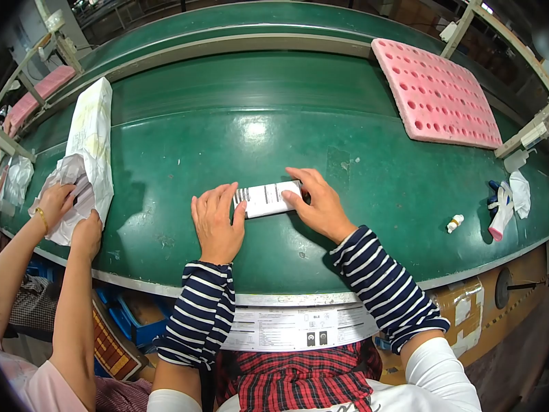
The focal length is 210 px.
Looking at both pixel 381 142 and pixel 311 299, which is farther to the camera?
pixel 381 142

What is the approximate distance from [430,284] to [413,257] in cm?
8.2

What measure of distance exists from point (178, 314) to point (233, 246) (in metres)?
0.140

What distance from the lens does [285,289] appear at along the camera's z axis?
337 mm

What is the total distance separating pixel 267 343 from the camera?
0.340m

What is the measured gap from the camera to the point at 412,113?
412mm

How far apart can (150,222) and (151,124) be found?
26.2 centimetres

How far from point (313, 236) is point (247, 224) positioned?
119 mm

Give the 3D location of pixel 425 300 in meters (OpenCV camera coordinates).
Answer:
(0.228, 0.143, 0.233)

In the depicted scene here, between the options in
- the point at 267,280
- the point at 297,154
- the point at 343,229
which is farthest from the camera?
the point at 297,154

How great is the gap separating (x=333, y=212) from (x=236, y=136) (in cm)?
26.3

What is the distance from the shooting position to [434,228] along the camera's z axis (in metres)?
0.364

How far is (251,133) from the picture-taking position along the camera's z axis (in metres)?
0.430

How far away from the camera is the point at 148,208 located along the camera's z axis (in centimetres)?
38.0

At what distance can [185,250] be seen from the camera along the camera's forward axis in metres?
0.356

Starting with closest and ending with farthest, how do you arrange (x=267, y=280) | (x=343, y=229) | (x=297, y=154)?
(x=343, y=229) < (x=267, y=280) < (x=297, y=154)

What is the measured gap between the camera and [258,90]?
47.5cm

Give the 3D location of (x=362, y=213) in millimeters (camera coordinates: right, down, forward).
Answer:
(167, 14, 378)

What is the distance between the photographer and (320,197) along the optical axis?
1.029 feet

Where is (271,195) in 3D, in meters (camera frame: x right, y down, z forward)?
(-0.004, -0.018, 0.364)

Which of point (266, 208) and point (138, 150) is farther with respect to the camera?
point (138, 150)

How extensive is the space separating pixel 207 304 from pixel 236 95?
464 mm

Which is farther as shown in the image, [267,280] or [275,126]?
[275,126]
